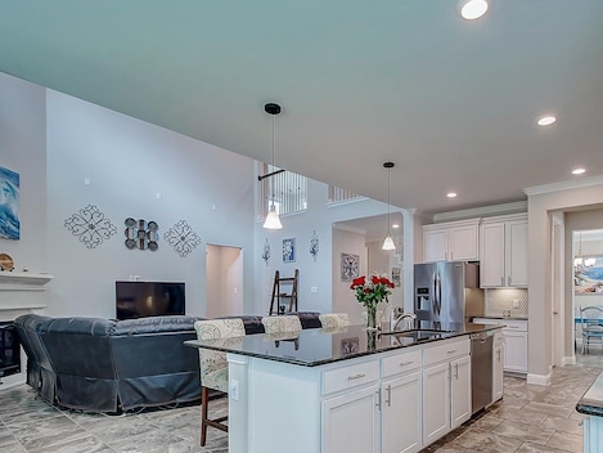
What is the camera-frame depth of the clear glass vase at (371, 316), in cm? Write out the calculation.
Edge pixels: (371, 305), (371, 329)
Physical size across the line of sight ≈ 21.2 cm
Size in the image = 329 − 305 = 24 px
Focal length ≈ 380 px
Depth = focal length × physical size ÷ size in the image = 380 × 21.2 ÷ 24 = 335.7 cm
